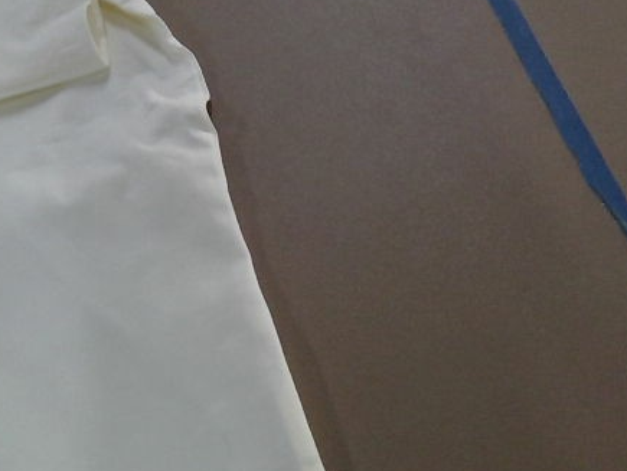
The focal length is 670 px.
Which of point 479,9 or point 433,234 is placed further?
point 479,9

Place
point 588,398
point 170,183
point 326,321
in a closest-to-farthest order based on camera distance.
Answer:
point 588,398 → point 326,321 → point 170,183

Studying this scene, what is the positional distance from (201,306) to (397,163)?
3.81 inches

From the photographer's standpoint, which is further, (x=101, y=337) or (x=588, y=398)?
(x=101, y=337)

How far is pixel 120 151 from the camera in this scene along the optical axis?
0.293 meters

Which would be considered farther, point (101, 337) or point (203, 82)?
point (203, 82)

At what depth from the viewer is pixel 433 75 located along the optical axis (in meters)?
0.283

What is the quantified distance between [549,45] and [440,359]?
13.8 cm

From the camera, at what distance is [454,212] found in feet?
0.850

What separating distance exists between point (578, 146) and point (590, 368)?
3.35 inches

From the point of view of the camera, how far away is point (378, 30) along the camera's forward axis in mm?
295

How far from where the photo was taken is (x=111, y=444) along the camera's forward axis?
0.804 ft

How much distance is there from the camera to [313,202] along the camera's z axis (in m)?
0.270

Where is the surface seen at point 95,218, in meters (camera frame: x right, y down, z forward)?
(-0.093, -0.007, 0.282)

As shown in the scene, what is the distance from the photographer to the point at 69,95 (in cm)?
31.1

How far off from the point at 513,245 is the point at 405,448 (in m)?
0.084

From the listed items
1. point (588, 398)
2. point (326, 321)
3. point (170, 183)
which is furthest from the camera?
point (170, 183)

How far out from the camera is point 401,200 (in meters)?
0.264

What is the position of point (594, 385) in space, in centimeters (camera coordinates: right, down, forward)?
(9.5, 5.1, 22.9)

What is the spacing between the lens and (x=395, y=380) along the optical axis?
0.787 feet

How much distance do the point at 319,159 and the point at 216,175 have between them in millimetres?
44

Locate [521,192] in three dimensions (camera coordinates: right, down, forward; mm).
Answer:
(79, -16, 258)
